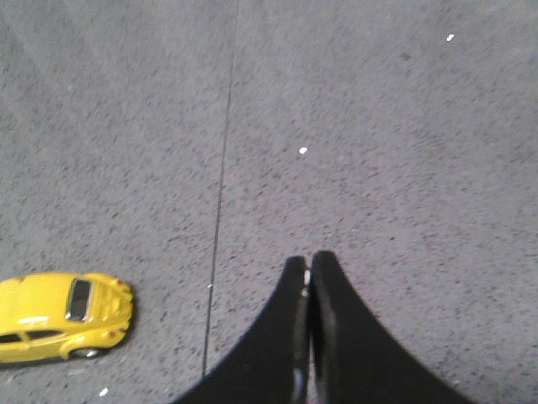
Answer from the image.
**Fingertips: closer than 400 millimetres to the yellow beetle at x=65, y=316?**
yes

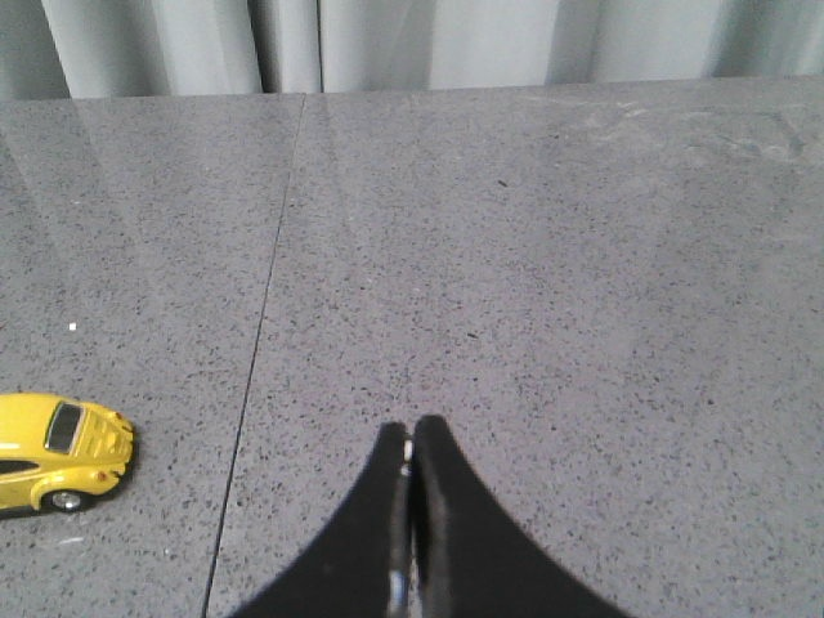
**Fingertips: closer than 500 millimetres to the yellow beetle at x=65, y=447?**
yes

